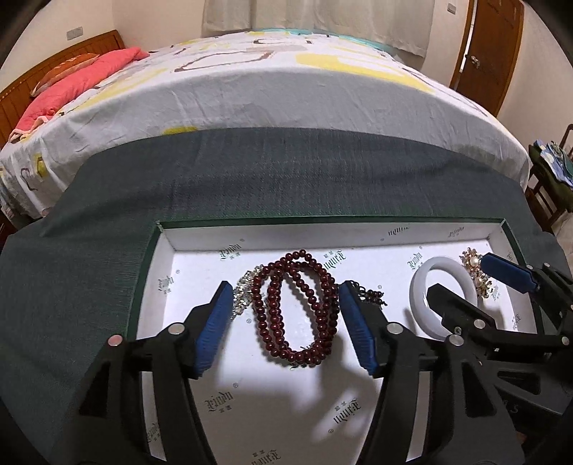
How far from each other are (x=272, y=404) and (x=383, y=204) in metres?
0.212

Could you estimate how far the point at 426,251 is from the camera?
0.545ft

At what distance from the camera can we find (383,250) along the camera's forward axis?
0.167 metres

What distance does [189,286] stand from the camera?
0.145 m

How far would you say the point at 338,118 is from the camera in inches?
12.01

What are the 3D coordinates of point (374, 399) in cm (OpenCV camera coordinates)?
(5.6, 10.8, 10.2)

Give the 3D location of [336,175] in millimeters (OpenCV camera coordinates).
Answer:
(56, -62, 239)

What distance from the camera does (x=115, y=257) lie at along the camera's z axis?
0.158 m

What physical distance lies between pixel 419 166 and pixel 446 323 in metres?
0.246

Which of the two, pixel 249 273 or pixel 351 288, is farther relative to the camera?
pixel 249 273

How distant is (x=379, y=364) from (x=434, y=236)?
14.9 cm

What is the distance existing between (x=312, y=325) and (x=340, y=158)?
20.4 cm

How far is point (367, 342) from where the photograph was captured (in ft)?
0.236

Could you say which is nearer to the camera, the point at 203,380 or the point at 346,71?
the point at 203,380

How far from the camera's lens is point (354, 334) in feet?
0.281

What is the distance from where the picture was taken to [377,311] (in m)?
0.087

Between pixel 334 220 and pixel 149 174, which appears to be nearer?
pixel 334 220
